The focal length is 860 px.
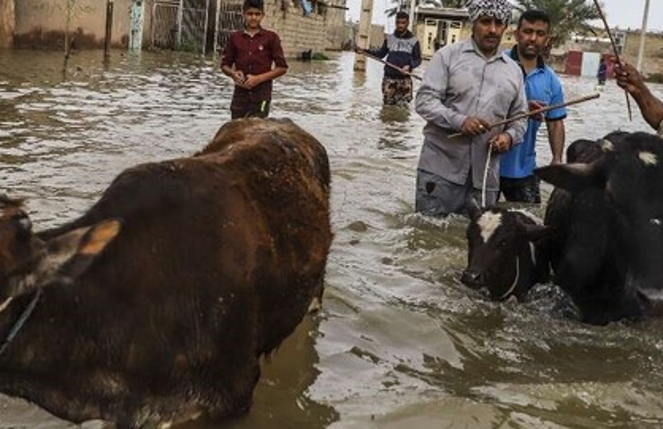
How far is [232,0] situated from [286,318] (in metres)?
33.5

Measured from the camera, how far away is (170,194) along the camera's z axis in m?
3.15

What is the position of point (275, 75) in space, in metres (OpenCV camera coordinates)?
(-0.60, -1.48, 9.11)

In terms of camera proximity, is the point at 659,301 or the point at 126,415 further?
the point at 659,301

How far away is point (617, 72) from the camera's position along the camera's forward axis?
5287 millimetres

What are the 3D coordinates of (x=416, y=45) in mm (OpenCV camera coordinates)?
(1608, -3211, 16299)

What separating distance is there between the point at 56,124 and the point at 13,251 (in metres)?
8.98

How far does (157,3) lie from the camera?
34647 millimetres

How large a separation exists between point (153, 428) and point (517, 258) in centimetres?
294

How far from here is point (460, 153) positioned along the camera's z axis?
6.57 meters

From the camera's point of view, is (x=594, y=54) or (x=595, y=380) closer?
(x=595, y=380)

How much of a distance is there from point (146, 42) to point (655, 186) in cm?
3160

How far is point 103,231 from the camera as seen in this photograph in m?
2.70

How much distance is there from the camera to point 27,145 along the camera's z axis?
9.38m

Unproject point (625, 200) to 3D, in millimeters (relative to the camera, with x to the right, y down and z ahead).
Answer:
(1617, -75, 4748)

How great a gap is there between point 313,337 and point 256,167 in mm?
1400

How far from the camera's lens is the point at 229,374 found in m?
3.22

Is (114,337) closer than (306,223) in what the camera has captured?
Yes

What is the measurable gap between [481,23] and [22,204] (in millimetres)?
4319

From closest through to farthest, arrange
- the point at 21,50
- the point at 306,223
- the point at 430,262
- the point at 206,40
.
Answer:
the point at 306,223, the point at 430,262, the point at 21,50, the point at 206,40

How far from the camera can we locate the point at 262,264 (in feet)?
10.9

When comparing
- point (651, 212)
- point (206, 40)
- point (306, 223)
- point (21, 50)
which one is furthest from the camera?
point (206, 40)

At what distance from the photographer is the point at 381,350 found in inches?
187
